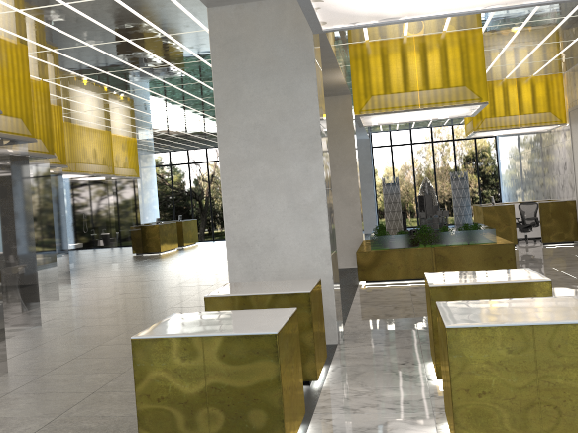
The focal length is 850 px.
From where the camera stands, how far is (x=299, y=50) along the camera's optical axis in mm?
13103

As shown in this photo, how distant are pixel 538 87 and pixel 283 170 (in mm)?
20147

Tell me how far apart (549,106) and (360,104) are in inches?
490

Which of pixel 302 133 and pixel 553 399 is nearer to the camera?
pixel 553 399

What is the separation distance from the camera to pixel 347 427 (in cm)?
842

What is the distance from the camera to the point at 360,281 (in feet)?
73.1

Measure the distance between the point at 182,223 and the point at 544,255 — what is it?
24.8m

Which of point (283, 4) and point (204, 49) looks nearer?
point (283, 4)

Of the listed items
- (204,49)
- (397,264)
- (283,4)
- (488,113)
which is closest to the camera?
(283,4)

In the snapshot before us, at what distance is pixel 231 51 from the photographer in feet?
43.4

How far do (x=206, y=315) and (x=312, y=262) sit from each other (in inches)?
193

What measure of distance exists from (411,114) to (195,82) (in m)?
6.61

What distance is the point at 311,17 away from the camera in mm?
8913

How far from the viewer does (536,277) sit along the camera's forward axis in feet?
33.0

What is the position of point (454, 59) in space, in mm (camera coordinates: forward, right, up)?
(20574, 3824, 3692)

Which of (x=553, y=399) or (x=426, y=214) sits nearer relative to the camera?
(x=553, y=399)

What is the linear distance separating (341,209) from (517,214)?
10260 millimetres

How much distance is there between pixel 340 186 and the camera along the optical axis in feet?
88.1

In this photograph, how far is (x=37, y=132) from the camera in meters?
21.2

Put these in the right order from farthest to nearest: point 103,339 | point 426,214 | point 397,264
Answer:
point 426,214, point 397,264, point 103,339

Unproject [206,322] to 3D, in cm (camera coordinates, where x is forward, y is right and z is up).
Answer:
(793, -79, -99)

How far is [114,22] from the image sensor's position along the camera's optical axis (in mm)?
15854

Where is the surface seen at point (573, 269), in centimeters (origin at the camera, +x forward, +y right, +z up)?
(2227, 693, -128)
